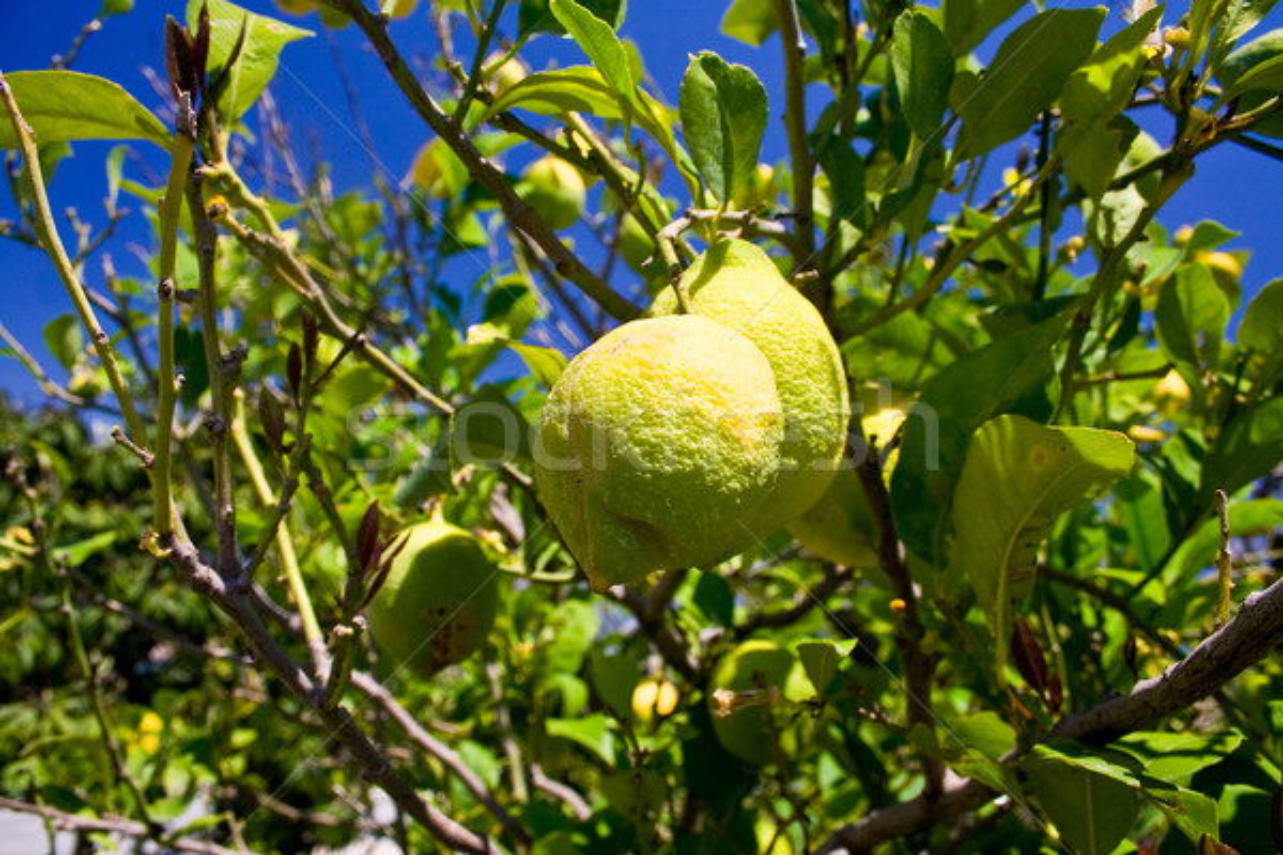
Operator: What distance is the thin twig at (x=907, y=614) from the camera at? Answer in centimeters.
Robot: Estimated at 42.9 cm.
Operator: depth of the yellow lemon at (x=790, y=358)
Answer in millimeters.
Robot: Close to 352 mm.
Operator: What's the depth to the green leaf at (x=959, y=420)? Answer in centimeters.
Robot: About 38.5 cm.
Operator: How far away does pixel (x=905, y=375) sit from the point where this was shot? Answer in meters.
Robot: The camera is 0.532 m from pixel (x=905, y=375).
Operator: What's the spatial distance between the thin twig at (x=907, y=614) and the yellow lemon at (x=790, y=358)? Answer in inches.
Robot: Close to 5.2 in.
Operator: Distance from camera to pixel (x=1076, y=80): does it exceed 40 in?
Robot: No.
